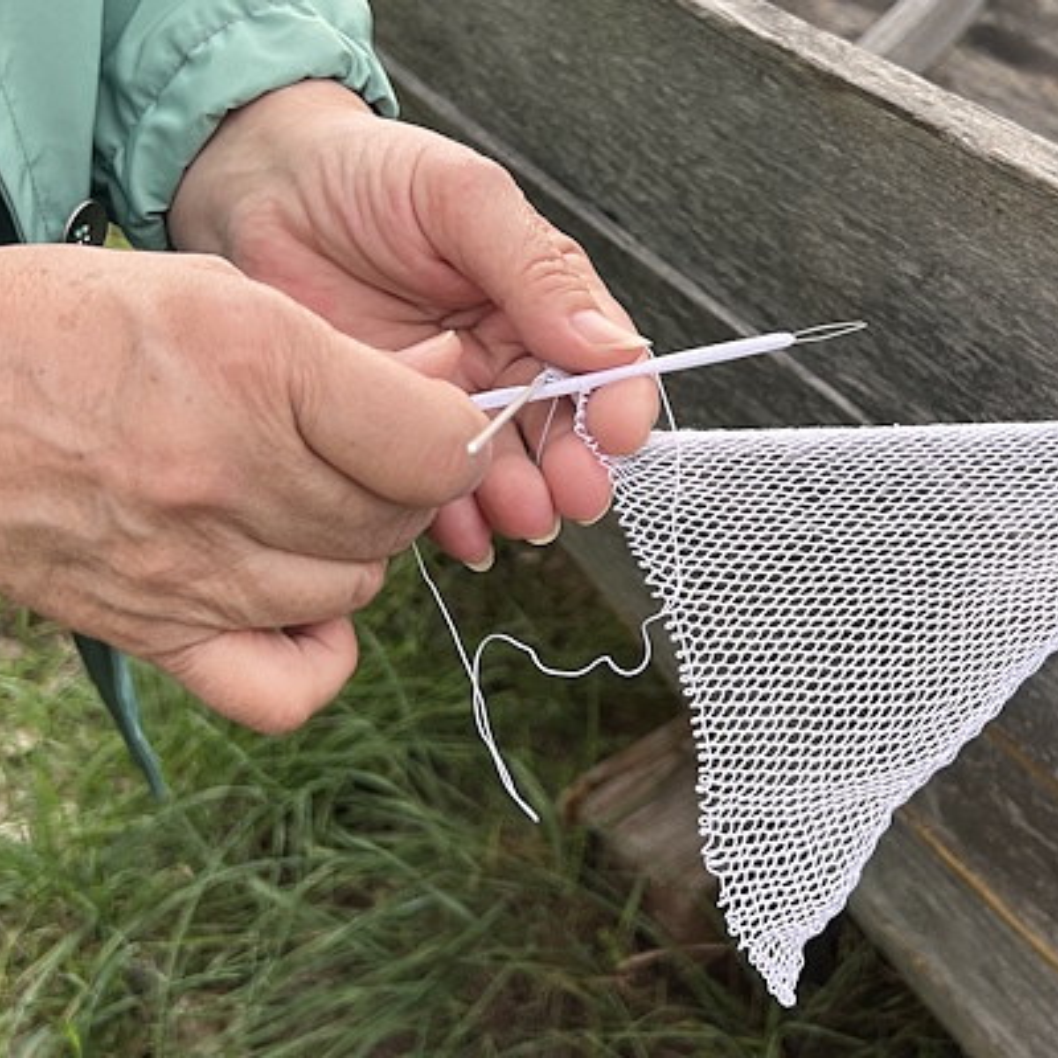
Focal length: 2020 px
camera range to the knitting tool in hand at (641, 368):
492 millimetres
